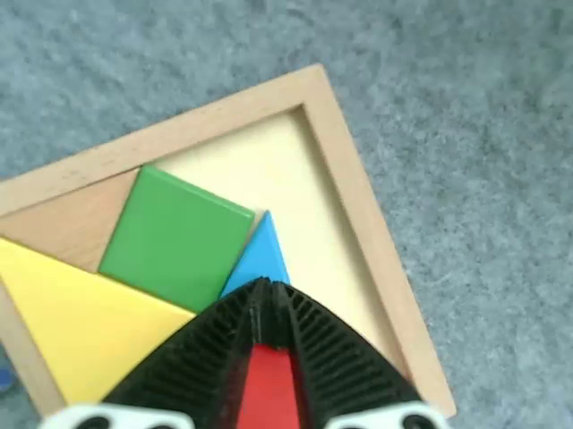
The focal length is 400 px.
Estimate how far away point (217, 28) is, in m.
0.122
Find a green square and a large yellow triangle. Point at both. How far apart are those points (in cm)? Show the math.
Green square: pixel (177, 240), depth ≈ 11.8 cm
Large yellow triangle: pixel (94, 326), depth ≈ 12.0 cm
Gap across the image ≈ 3.6 cm
Depth gap = 12.0 − 11.8 = 0.2 cm
Total distance = √(gap across the image² + depth gap²) = √(3.6² + 0.2²) = 3.6 cm
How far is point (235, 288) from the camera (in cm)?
12.1
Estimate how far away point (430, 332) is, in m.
0.136
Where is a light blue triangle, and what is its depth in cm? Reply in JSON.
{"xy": [261, 258], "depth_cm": 12.0}
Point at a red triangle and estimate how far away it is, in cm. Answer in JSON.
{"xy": [269, 398], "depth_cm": 12.2}
